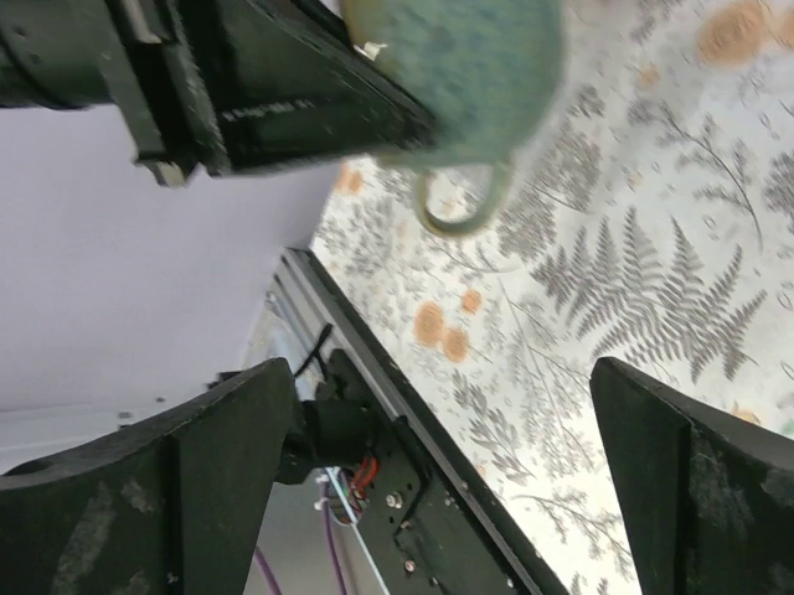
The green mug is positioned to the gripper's right.
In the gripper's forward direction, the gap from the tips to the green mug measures 4.4 inches.
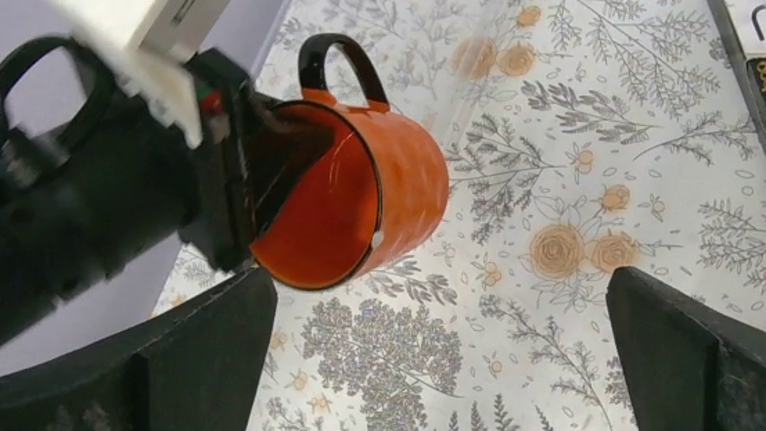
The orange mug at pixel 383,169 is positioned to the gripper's left.
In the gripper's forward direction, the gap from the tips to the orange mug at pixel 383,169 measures 4.0 inches.
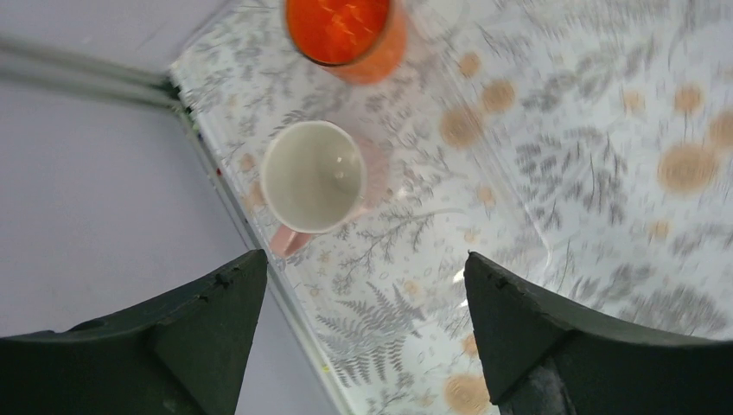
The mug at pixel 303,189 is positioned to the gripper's left.
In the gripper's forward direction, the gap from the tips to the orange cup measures 8.0 inches.
